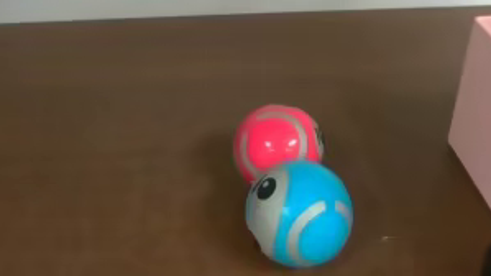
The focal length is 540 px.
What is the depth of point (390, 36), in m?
0.566
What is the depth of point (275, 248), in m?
0.281
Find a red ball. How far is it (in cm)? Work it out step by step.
Location: (279, 138)
Opposite edges: (234, 151), (315, 126)
Span in the image = √((315 − 234)² + (151 − 126)²) = 85 px
True span ≈ 5.4 cm
Depth = focal length × true span / span in the image = 540 × 5.4 / 85 = 34.3 cm
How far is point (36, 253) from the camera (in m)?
0.318
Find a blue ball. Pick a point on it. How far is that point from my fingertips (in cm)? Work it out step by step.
Where the fingertips would meet: at (225, 271), depth ≈ 9.5 cm
Blue ball: at (298, 206), depth ≈ 27.5 cm
Ahead = object depth − fingertip depth = 27.5 − 9.5 = 18.0 cm
Right of the fingertips ≈ 3.5 cm
Down from the fingertips ≈ 3.0 cm
Total distance = √(ahead² + right² + down²) = √(18.0² + 3.5² + 3.0²) = 18.6 cm
